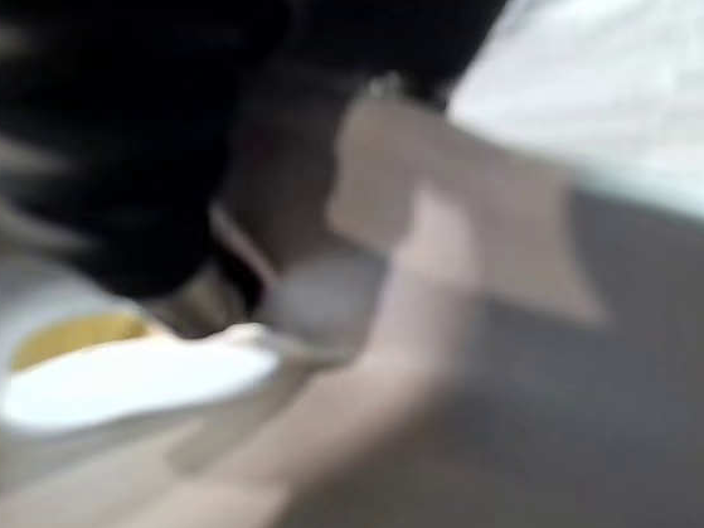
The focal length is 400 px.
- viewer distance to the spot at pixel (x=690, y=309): 9.8 centimeters.
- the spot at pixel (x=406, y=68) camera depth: 7.8 centimeters.
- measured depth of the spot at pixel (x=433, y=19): 7.1 centimeters.
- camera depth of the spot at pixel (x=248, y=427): 9.2 centimeters.
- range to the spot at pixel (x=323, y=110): 8.2 centimeters.
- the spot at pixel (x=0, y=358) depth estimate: 8.9 centimeters.
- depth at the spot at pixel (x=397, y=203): 9.1 centimeters.
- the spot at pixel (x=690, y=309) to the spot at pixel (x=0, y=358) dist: 16.3 centimeters.
